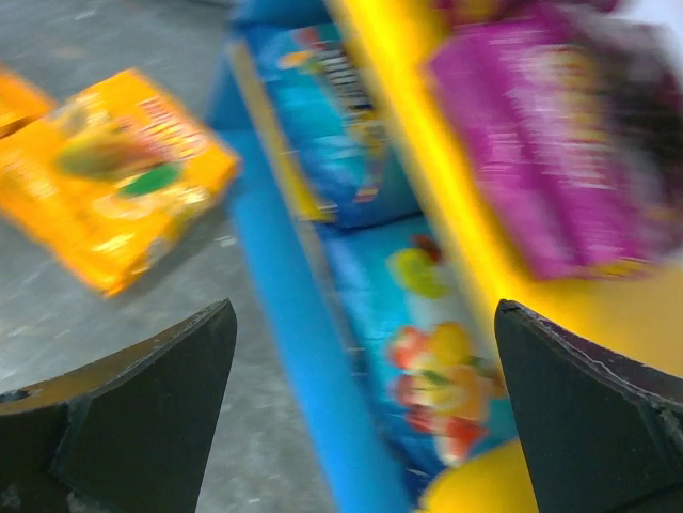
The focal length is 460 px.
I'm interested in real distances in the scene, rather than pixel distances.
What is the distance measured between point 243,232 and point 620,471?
422 mm

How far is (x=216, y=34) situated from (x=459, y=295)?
1.452 ft

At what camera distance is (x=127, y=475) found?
8.5cm

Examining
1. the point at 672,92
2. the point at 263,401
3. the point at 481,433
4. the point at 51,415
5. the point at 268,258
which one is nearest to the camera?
the point at 51,415

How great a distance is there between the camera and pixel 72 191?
360 millimetres

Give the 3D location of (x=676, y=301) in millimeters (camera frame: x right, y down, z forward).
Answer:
(218, 30, 285)

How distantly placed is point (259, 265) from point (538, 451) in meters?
0.38

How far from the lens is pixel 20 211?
36.1 cm

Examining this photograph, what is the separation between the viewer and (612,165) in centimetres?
19.9

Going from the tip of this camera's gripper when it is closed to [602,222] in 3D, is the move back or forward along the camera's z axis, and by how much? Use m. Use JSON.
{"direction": "forward", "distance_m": 0.042}

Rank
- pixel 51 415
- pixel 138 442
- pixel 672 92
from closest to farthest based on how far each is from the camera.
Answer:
pixel 51 415 → pixel 138 442 → pixel 672 92

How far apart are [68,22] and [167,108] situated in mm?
161

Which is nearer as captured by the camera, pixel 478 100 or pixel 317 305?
pixel 478 100

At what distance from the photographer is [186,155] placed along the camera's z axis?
1.374 ft

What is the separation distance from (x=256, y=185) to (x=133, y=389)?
419 mm

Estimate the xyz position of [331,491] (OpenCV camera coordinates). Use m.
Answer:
(-0.009, 0.211, 0.414)

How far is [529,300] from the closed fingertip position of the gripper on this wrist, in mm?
112

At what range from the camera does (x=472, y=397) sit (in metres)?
0.31

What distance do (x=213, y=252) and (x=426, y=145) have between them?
11.03 inches

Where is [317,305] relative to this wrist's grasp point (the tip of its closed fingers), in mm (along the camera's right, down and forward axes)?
(-31, 32, 322)

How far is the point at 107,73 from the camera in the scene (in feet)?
1.57

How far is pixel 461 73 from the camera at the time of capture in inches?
8.84

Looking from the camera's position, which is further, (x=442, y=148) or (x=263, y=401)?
(x=263, y=401)

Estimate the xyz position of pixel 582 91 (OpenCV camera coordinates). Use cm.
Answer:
(11.1, -7.6, 20.5)

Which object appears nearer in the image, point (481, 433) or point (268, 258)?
point (481, 433)

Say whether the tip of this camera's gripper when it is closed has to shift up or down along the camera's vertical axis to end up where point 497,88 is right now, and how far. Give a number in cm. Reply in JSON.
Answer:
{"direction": "up", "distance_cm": 9.7}

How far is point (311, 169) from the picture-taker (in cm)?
32.1
